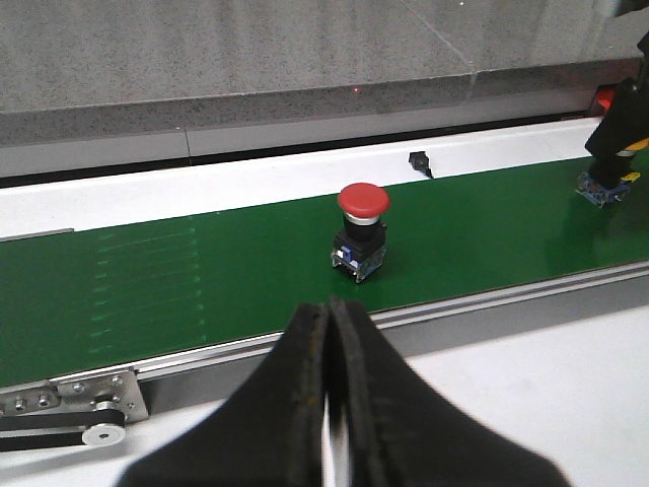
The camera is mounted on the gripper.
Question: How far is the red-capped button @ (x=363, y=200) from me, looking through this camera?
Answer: Roughly 35.1 cm.

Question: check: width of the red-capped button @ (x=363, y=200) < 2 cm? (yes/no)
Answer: No.

